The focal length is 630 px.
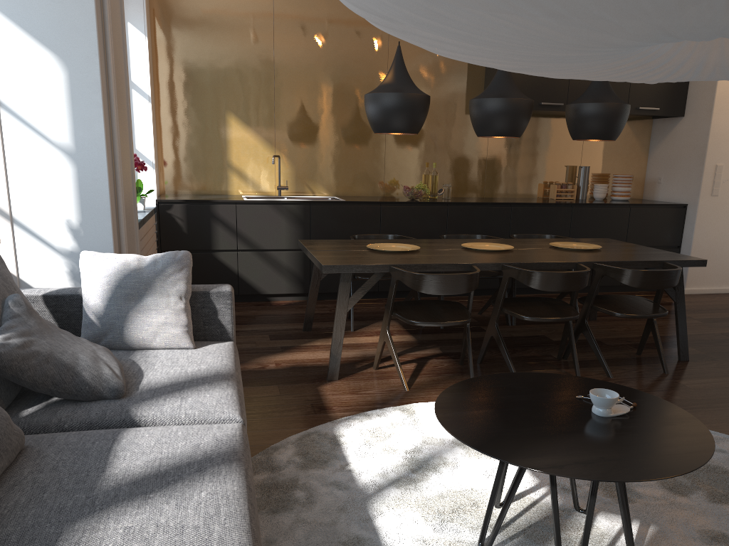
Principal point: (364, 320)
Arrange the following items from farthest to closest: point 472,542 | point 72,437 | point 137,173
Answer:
point 137,173 > point 472,542 > point 72,437

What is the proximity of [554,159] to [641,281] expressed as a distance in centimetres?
329

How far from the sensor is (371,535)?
2150 mm

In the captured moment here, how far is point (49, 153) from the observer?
2976 mm

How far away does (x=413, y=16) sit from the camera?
1.03m

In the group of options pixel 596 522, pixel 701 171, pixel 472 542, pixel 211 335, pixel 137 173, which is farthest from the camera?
pixel 701 171

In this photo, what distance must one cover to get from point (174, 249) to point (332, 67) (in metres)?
2.26

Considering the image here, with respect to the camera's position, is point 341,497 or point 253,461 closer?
point 341,497

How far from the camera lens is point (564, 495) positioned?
2.44 metres

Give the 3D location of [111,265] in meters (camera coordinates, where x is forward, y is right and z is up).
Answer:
(2.72, -1.09, 0.24)

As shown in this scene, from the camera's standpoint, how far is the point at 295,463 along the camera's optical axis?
264 centimetres

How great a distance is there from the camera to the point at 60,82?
2914mm

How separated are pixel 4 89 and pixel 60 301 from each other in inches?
40.1

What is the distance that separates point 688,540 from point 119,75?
3539 mm

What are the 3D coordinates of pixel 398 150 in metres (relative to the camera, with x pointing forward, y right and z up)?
(6.20, 0.33, 1.67)

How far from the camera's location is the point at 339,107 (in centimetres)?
597

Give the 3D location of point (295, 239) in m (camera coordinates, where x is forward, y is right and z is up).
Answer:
(5.48, -0.60, 0.70)

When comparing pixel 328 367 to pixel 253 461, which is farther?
pixel 328 367

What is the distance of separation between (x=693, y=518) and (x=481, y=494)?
76cm

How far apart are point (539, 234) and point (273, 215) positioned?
2258mm

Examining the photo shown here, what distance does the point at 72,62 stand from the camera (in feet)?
9.53

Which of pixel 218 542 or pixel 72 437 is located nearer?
pixel 218 542

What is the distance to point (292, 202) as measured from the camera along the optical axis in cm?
542
